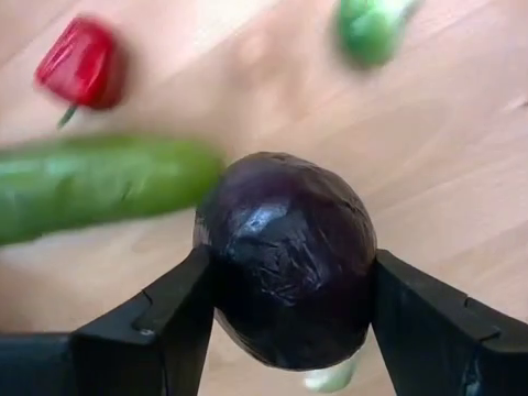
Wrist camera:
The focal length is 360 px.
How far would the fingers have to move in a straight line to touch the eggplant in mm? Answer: About 24 millimeters.
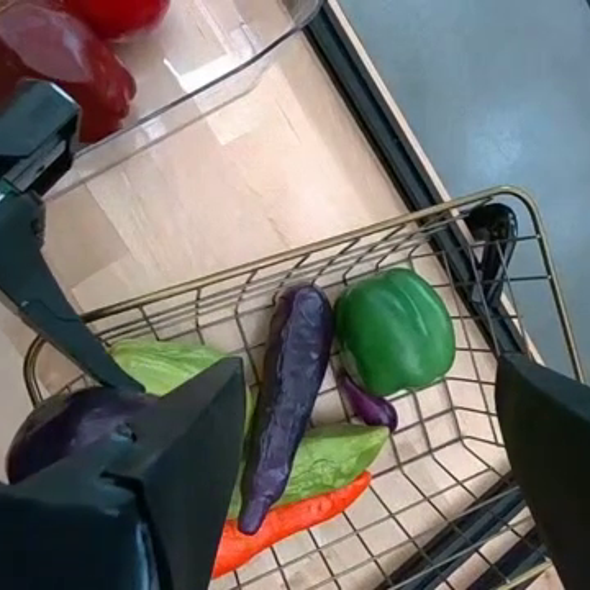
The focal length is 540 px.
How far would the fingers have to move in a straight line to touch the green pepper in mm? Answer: About 235 millimeters.
